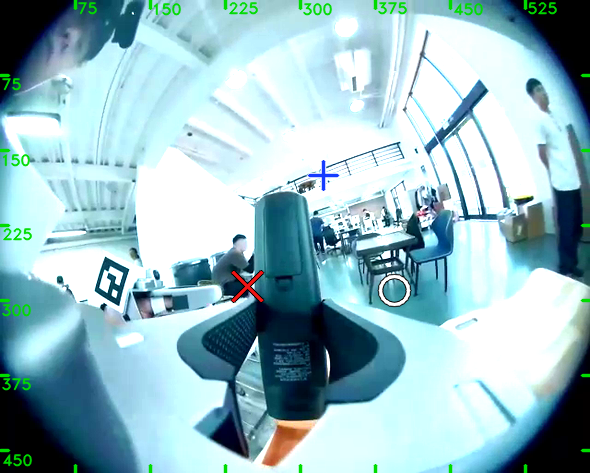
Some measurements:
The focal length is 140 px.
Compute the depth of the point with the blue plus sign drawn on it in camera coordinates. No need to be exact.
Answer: 6.1 meters
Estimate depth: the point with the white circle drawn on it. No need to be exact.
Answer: 1.4 meters
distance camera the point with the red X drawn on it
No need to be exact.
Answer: 1.6 meters
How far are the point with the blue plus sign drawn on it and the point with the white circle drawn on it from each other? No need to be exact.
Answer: 5.8 meters
